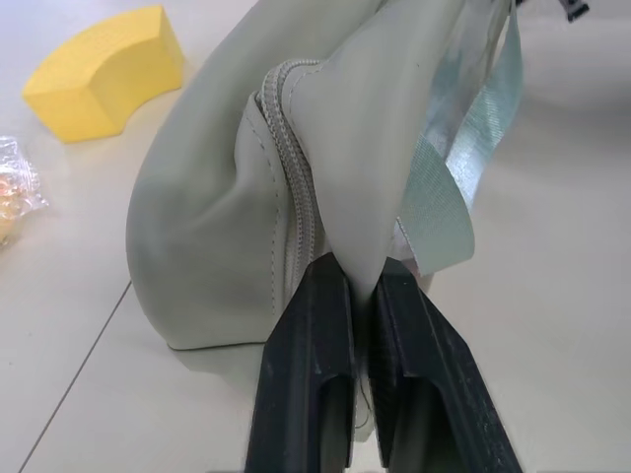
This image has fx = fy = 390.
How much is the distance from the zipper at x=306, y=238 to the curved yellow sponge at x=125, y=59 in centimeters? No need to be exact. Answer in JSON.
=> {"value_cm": 29}
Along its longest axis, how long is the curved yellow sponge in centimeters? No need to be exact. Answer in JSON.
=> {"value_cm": 13}
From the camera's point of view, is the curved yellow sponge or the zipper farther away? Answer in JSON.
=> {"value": "curved yellow sponge"}
